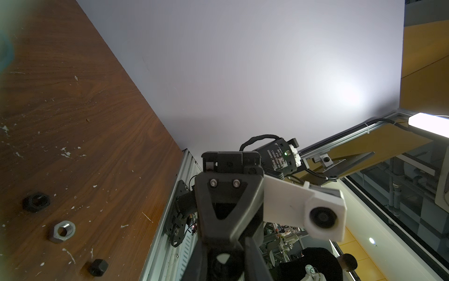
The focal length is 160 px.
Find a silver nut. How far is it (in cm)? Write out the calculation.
Location: (64, 228)
Opposite edges: (57, 224), (66, 239)
Size in pixels = √((66 - 57)² + (239 - 224)²) = 17 px
True size ≈ 2.4 cm
Depth = focal length × true size / size in pixels = 160 × 2.4 / 17 = 22.6 cm
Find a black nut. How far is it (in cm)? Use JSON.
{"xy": [38, 203], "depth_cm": 20.5}
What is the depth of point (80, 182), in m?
0.266
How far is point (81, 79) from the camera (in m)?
0.356
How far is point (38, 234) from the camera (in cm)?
19.9
